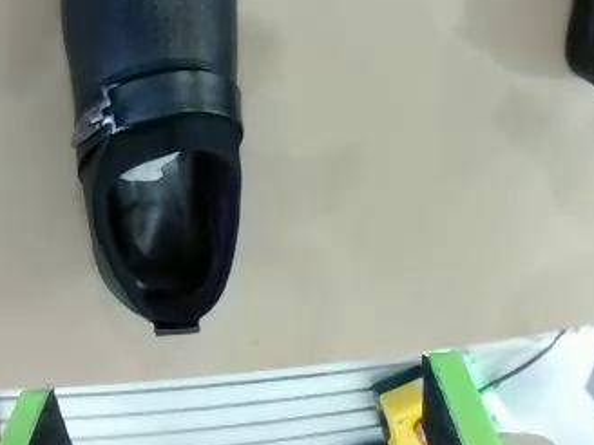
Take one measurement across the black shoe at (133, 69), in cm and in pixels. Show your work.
Real size ≈ 8.3 cm
Endpoints: (71, 71), (234, 66)
Size in pixels = √((234 − 71)² + (71 − 66)²) = 163 px
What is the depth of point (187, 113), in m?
0.300
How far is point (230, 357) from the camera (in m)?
0.473
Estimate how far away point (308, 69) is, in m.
0.398
